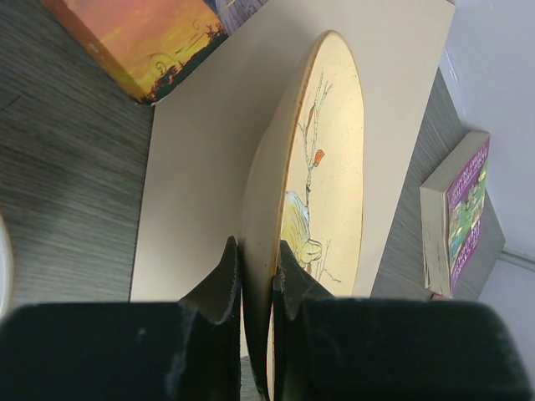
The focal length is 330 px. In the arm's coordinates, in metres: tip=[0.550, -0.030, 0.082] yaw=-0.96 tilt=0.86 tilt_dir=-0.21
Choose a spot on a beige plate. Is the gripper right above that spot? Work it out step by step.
Beige plate: pixel (303, 192)
Spot straight below the gripper: (200, 210)
Gap right in the picture ≈ 0.054 m
Gap up in the picture ≈ 0.007 m
Picture right, in the arm's axes = (cos(yaw), sin(yaw)) = (cos(-0.96), sin(-0.96)) = (0.574, -0.819)
Picture up, in the arm's axes = (-sin(yaw), cos(yaw)) = (0.819, 0.574)
Move = gap right × picture right + gap up × picture up = 0.054 × (0.574, -0.819) + 0.007 × (0.819, 0.574) = (0.037, -0.040) m
New position = tip + move = (0.550, -0.030) + (0.037, -0.040) = (0.587, -0.070) m
Distance to move = √(0.037² + (-0.040)²) = 0.054 m
Lined up (within 0.02 m)? 0.054 ≥ 0.02, so no
